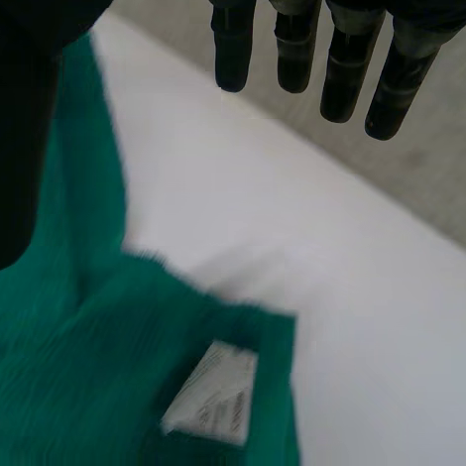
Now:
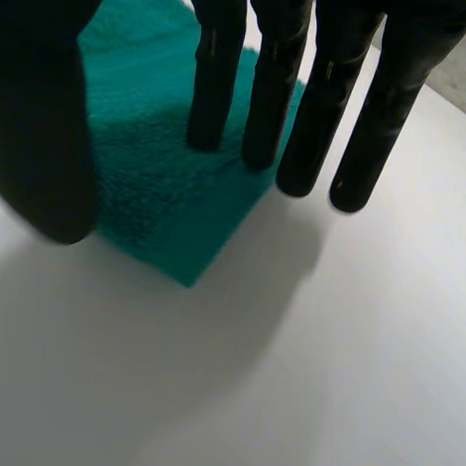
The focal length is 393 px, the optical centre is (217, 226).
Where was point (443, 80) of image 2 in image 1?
out of view
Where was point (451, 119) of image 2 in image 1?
out of view
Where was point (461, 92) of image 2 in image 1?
out of view
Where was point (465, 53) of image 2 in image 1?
out of view
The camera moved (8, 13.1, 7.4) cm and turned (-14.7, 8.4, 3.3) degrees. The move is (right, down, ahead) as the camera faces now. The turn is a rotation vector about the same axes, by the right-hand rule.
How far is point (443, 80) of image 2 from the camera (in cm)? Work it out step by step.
In image 1: out of view, so can't triangulate
Estimated depth ≈ 52.9 cm
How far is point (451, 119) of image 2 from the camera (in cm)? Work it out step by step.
In image 1: out of view, so can't triangulate
Estimated depth ≈ 47.0 cm
